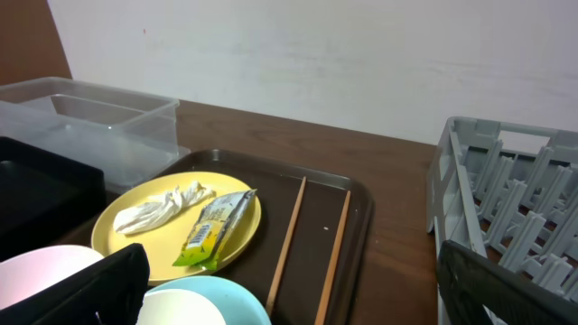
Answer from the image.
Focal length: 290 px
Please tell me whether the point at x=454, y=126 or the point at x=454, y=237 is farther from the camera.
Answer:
the point at x=454, y=126
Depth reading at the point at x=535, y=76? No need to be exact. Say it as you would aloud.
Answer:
forty-six centimetres
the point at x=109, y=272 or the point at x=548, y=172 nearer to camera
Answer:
the point at x=109, y=272
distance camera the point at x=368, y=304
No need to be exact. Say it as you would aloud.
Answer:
twenty-seven centimetres
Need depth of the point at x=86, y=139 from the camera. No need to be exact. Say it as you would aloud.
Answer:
thirty-eight centimetres
